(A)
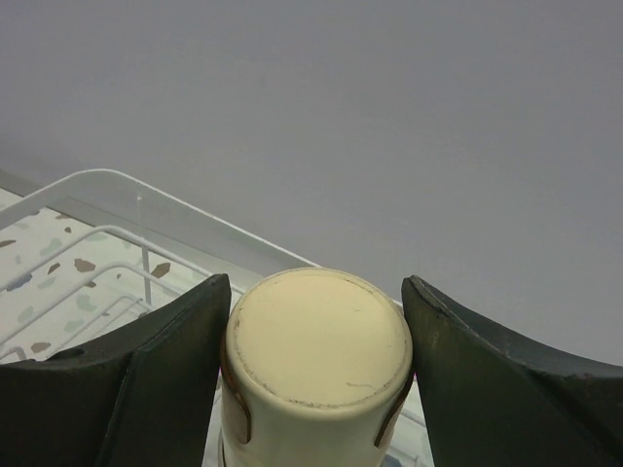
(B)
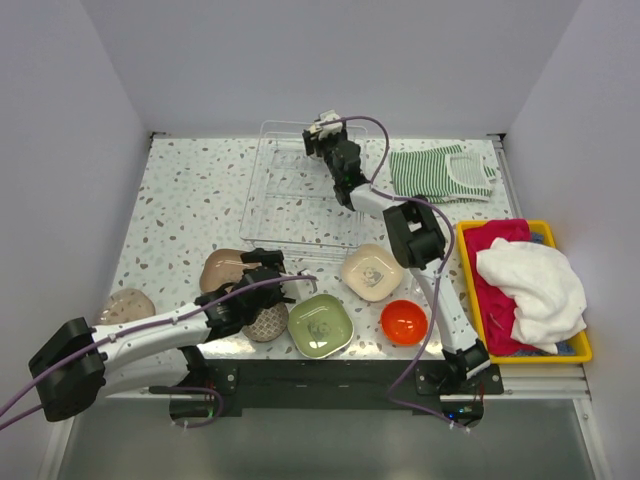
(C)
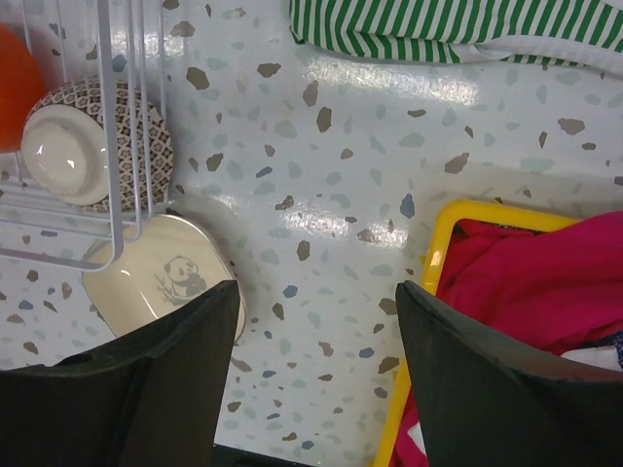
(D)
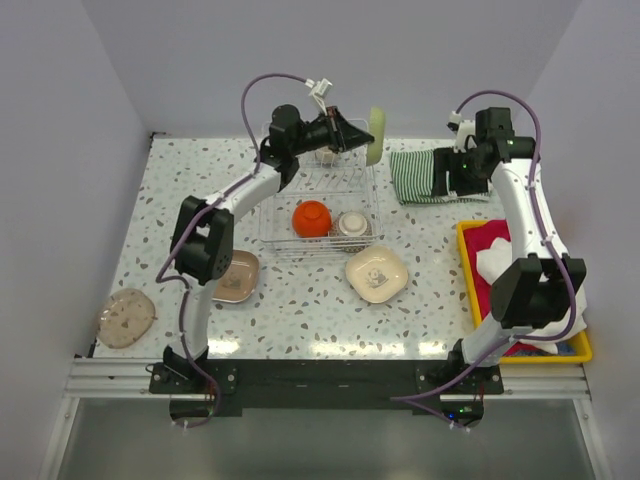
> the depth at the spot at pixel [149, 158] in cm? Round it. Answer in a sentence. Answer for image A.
The spot at pixel [149, 158] sits 32 cm from the camera.
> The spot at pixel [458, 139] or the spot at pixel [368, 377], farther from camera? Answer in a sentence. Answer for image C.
Measured from the camera, the farther of the spot at pixel [458, 139] and the spot at pixel [368, 377] is the spot at pixel [368, 377].
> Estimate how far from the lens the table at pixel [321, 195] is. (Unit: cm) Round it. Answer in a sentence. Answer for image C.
The scene depth at the table at pixel [321, 195] is 34 cm.
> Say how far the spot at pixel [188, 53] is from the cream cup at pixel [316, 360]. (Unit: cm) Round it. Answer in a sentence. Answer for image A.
The distance of the spot at pixel [188, 53] from the cream cup at pixel [316, 360] is about 23 cm.
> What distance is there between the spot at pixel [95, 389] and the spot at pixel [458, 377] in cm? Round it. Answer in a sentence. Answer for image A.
The spot at pixel [95, 389] and the spot at pixel [458, 377] are 8 cm apart.
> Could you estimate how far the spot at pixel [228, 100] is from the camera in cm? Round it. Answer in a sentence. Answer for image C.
The z-distance from the camera to the spot at pixel [228, 100] is 32 cm.
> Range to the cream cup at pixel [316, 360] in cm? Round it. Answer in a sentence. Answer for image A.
The cream cup at pixel [316, 360] is at a depth of 10 cm.
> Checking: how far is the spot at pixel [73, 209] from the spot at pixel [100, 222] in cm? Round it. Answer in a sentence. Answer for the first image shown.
Going straight from the spot at pixel [73, 209] to the spot at pixel [100, 222] covers 3 cm.
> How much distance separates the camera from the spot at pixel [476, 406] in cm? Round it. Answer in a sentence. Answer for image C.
The range from the camera to the spot at pixel [476, 406] is 7 cm.
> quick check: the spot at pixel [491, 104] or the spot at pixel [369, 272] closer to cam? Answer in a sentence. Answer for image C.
Between the spot at pixel [491, 104] and the spot at pixel [369, 272], the one that comes first in depth is the spot at pixel [491, 104].
